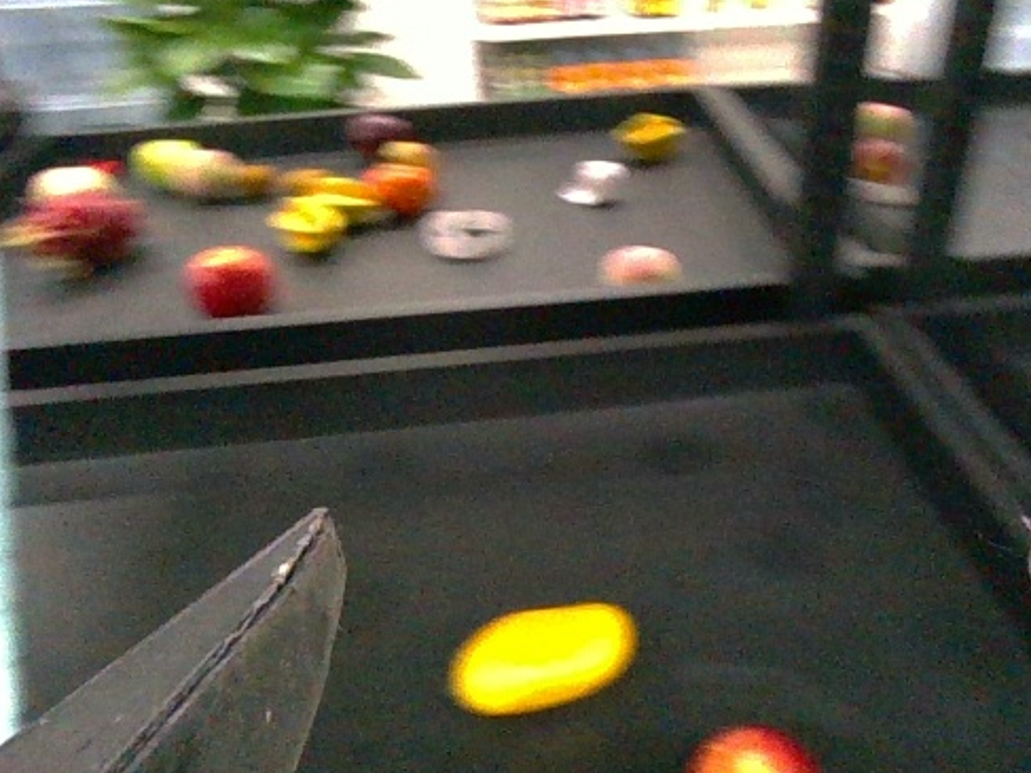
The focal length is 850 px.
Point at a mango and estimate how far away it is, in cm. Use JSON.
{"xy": [543, 655], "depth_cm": 55.7}
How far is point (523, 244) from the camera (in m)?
1.151
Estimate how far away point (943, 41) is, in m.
0.763
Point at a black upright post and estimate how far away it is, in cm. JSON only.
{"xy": [854, 77], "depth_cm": 73.0}
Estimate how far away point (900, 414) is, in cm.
75.9
